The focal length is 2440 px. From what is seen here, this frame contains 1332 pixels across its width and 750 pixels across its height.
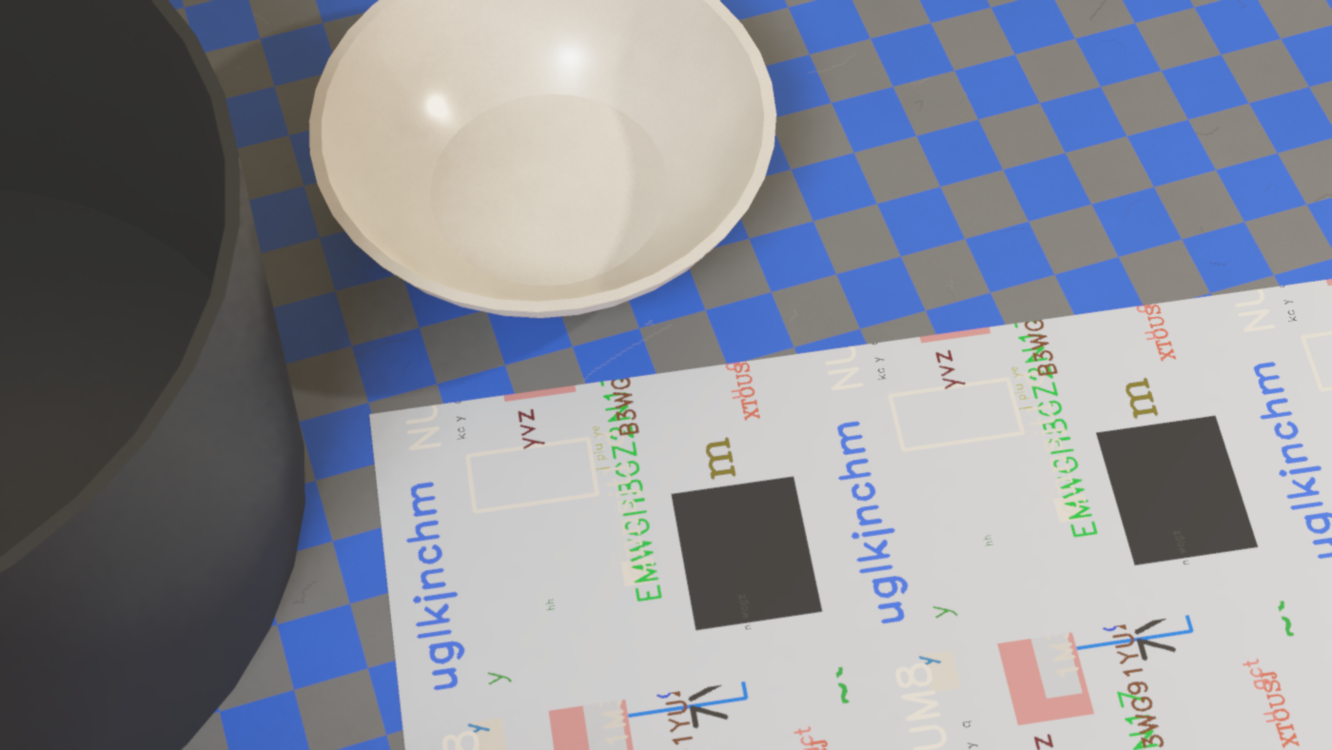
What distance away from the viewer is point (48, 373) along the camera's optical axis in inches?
23.82

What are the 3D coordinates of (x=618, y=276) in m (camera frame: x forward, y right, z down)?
(0.614, -0.012, -0.025)

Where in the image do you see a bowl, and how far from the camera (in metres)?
[541,145], 0.641 metres

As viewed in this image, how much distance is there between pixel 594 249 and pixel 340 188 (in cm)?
6.7

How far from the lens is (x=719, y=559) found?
1.899 ft

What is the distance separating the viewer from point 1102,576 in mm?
575

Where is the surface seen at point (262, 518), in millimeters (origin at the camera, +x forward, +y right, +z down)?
(543, -90, 32)

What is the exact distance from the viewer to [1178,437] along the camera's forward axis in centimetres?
59.5

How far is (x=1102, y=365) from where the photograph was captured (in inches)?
23.86

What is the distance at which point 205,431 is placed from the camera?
1.607 feet

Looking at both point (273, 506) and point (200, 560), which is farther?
point (273, 506)

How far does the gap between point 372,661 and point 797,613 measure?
0.327ft

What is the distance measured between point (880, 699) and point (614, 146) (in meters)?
0.169

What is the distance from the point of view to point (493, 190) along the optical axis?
2.077ft

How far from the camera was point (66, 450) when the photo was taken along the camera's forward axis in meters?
0.593

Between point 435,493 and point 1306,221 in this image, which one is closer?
point 435,493

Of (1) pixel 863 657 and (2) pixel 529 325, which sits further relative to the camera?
(2) pixel 529 325

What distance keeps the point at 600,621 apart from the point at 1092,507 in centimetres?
12.1
